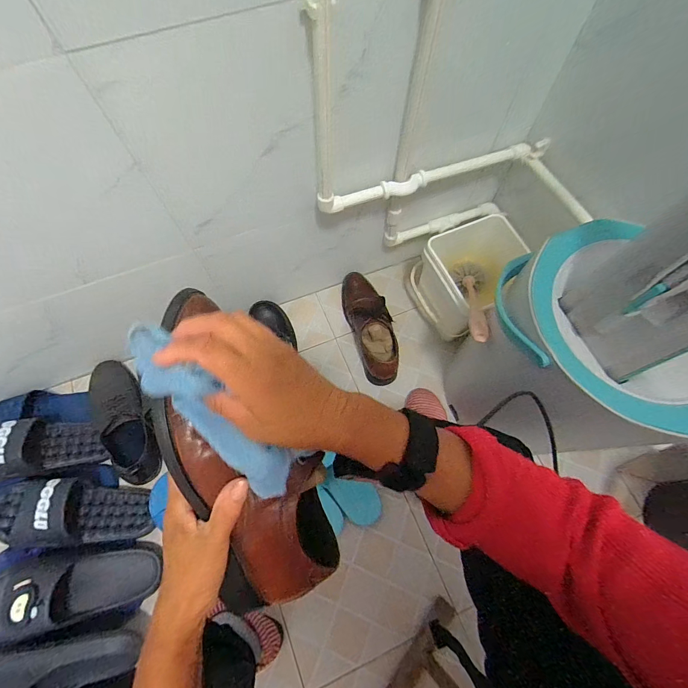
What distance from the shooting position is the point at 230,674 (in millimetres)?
504

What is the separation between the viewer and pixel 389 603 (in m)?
0.673

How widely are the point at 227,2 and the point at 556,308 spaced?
0.530 m

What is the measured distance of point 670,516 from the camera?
1.827ft

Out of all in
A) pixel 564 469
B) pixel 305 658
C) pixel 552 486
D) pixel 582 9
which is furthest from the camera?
pixel 564 469

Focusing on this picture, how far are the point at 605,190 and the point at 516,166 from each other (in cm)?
23.8

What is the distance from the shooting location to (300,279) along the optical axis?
83.7cm

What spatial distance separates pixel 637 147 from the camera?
50.2 cm

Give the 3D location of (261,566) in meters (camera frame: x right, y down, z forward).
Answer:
(-0.068, 0.183, 0.290)

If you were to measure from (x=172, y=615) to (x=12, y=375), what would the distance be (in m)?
0.744

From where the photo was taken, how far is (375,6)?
40.4 cm

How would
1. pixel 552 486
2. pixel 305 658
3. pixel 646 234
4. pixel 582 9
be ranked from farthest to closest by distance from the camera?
pixel 305 658 > pixel 582 9 > pixel 646 234 > pixel 552 486

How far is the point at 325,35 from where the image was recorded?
38.6cm

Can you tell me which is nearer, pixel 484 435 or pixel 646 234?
pixel 484 435

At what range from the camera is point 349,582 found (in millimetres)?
687

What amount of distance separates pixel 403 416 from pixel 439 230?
2.159 ft

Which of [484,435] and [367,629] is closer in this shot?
[484,435]

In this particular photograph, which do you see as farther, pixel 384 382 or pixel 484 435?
pixel 384 382

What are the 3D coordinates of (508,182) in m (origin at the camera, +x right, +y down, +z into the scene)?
(0.367, -0.361, 0.790)

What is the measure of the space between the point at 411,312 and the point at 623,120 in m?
0.498

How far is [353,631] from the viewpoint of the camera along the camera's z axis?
66.0cm

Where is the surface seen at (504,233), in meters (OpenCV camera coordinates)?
(0.338, -0.233, 0.743)

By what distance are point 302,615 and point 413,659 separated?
0.208 m
